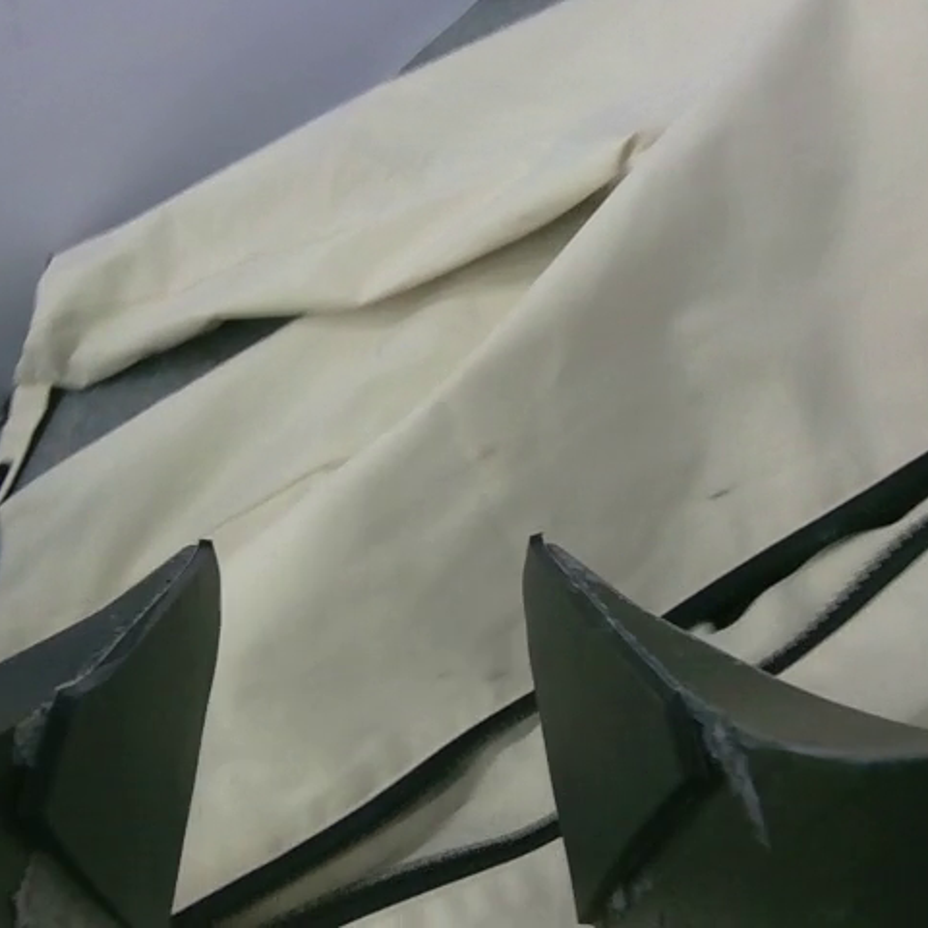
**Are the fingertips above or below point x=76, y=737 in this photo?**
Above

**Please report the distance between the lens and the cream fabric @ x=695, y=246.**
228 millimeters

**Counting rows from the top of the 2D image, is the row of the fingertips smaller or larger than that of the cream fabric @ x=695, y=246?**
Larger

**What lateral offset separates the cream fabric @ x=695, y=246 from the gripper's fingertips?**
Right 88 millimeters

